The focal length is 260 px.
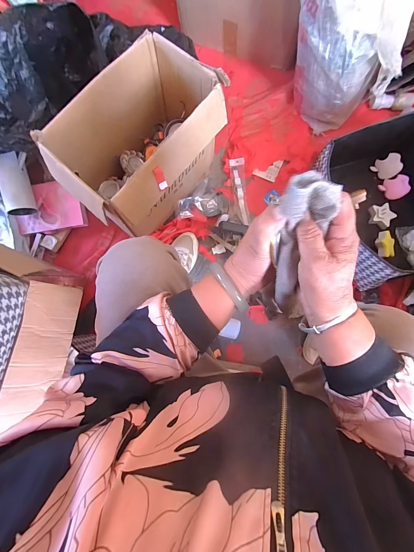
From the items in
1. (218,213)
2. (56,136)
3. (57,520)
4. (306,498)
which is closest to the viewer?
(57,520)

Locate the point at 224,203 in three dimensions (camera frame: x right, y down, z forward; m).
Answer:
(0.059, -0.240, 0.851)

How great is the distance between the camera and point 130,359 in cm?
29.1

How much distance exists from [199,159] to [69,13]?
0.48 metres

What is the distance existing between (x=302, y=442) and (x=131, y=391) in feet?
0.55

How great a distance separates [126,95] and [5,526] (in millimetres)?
775

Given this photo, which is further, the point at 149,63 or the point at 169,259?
the point at 149,63

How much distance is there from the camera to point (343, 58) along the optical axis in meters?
0.63

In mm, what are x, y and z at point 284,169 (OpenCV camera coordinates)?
(263, -359, 867)

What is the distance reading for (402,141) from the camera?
770 millimetres

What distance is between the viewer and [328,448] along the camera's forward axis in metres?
0.21

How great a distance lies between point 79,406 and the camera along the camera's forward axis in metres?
0.21

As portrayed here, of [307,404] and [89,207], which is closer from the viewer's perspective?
[307,404]

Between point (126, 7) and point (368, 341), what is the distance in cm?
133.1

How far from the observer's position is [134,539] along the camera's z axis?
144 millimetres

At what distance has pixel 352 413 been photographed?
0.27m

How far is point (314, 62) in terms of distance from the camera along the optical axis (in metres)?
0.66

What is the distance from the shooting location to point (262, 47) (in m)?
0.83

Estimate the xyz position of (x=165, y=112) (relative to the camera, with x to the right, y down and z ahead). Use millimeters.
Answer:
(-123, -491, 772)

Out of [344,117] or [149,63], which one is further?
[344,117]

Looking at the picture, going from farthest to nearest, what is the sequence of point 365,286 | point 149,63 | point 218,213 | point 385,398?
point 218,213 → point 365,286 → point 149,63 → point 385,398

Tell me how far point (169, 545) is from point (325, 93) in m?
0.97

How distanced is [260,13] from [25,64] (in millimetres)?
643
